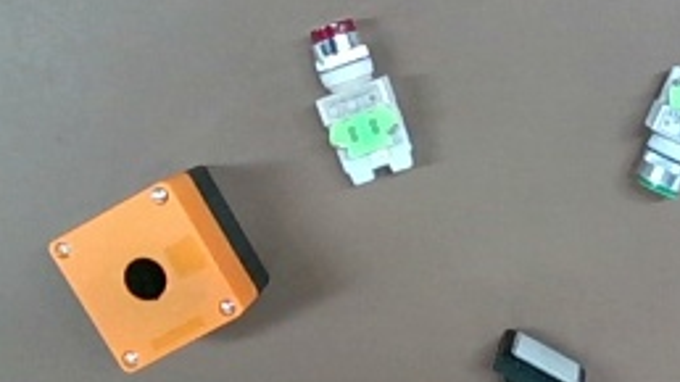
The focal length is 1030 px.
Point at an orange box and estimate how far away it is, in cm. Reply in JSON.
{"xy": [164, 267], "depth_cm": 50.2}
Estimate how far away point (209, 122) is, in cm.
55.2
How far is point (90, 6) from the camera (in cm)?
54.3
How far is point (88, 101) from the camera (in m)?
0.552
